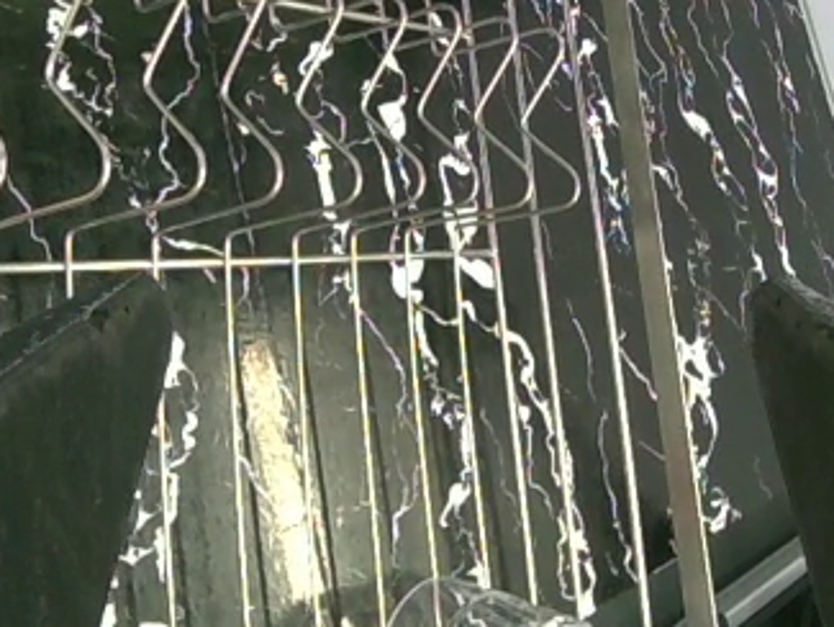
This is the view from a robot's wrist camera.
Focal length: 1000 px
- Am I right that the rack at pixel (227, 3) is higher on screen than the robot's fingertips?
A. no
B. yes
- B
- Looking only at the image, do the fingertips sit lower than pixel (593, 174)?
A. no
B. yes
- B
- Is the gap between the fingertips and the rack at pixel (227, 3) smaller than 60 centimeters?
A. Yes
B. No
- A
